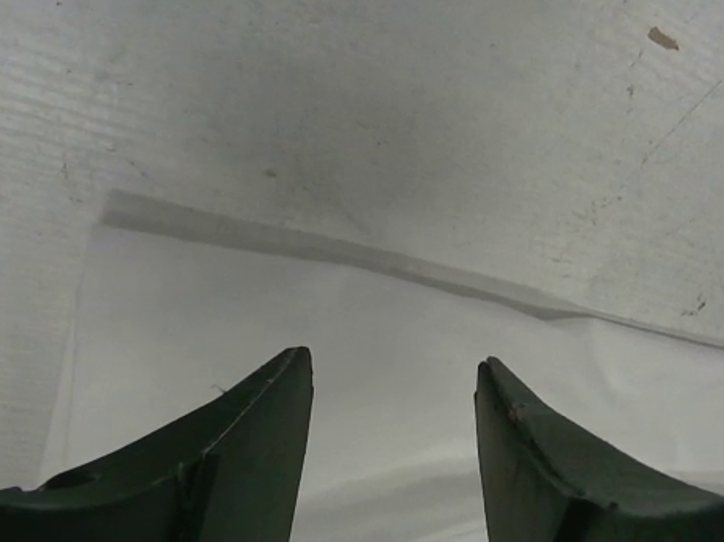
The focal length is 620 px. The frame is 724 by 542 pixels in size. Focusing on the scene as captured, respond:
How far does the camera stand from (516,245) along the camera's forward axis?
0.683ft

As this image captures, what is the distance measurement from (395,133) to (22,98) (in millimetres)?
95

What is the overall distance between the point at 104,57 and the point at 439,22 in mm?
85

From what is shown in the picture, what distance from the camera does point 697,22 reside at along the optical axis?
18.1 centimetres

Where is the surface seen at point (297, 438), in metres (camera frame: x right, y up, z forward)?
(-0.014, -0.037, 0.135)

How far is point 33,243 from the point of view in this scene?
0.578 ft

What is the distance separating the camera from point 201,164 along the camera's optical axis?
17.4cm

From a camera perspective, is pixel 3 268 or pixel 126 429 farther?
pixel 126 429

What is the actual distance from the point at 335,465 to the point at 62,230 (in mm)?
130

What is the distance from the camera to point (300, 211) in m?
0.187

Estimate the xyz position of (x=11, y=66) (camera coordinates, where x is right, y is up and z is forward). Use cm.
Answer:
(-8.3, 4.8, 15.4)

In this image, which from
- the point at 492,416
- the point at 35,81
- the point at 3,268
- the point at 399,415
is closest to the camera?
the point at 492,416

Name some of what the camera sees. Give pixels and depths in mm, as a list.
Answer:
- white cloth [224,306]: 198 mm

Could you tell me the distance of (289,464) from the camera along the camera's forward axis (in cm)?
12.7

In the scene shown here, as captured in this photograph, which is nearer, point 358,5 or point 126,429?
point 358,5

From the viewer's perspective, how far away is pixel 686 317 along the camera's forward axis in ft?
0.795

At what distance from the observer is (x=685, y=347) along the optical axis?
0.250 m

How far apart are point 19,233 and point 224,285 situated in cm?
5.6
